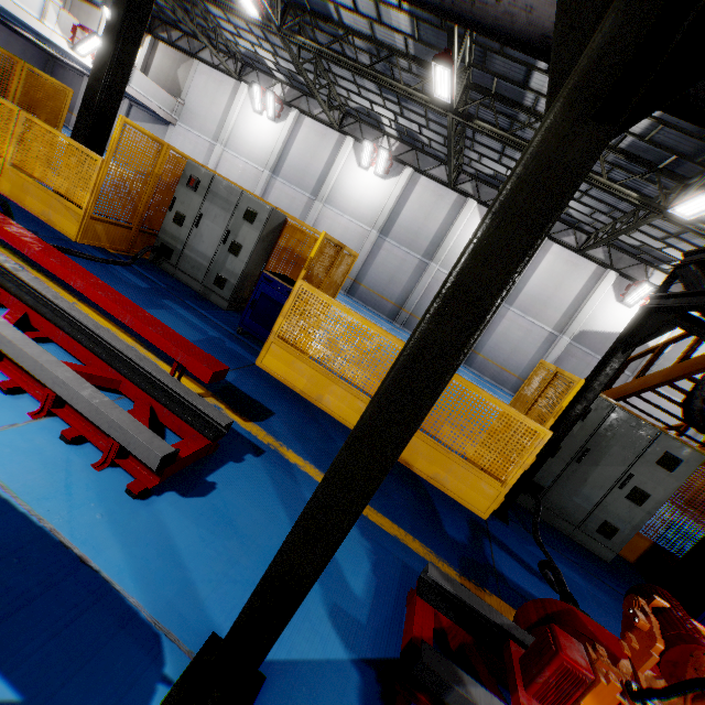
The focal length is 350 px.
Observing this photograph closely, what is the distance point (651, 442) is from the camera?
5.34m

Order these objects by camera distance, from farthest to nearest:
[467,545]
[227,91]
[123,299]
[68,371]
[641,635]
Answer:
[227,91] > [467,545] > [123,299] > [68,371] > [641,635]

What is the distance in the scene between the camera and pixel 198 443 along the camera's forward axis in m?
2.90

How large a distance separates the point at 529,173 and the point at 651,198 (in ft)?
53.0

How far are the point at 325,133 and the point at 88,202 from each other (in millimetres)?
18603

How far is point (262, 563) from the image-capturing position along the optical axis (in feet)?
8.16

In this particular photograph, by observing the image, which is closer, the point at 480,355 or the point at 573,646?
the point at 573,646

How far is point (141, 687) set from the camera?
1.61m

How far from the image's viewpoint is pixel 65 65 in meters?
25.5

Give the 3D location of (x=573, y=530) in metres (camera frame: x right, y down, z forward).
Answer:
(3.61, 2.91, 5.77)

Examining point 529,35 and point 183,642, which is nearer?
point 529,35

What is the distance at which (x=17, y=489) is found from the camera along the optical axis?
6.84 ft

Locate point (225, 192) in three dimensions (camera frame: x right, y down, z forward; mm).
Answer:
(-2429, -3060, 6730)

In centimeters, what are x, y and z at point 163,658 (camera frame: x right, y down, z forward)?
(-93, 151, 174)

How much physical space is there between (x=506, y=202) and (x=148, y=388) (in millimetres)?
3094

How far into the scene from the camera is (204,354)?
3.48 meters

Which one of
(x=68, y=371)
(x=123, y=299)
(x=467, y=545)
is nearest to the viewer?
(x=68, y=371)

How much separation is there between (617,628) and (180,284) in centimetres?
847

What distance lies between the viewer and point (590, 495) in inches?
221

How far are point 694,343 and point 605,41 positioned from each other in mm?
7104

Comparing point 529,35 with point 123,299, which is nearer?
point 529,35

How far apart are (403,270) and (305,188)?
7980 mm

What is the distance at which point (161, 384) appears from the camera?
328 centimetres
